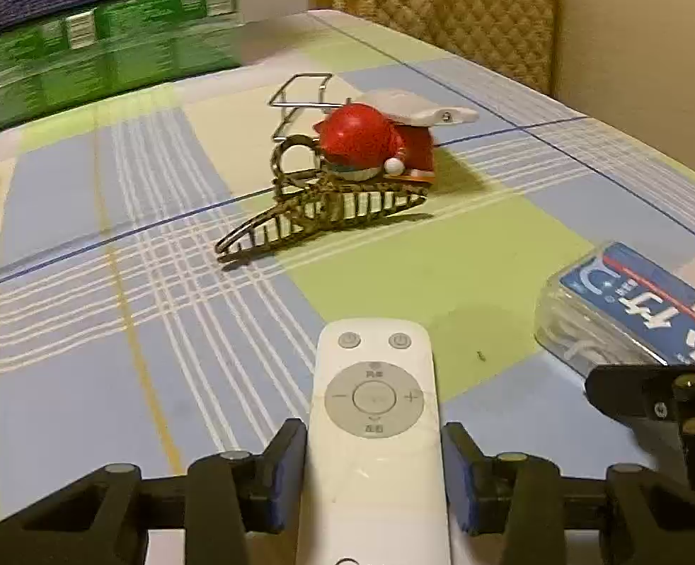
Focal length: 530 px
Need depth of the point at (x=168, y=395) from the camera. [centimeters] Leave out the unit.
19
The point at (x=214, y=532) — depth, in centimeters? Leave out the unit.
7
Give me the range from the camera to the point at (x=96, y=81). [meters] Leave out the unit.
0.43
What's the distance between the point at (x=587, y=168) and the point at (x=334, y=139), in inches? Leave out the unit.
7
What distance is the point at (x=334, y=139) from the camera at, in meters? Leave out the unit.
0.28
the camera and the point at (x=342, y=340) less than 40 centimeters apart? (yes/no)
Yes
